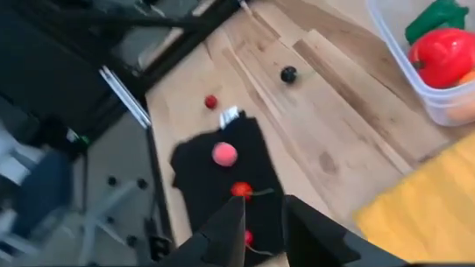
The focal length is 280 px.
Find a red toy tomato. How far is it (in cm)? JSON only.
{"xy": [446, 52], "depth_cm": 26.9}
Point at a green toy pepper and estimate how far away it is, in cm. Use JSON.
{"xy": [443, 14], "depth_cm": 29.5}
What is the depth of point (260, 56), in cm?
50.5
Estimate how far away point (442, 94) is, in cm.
22.1
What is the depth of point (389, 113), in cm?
32.7
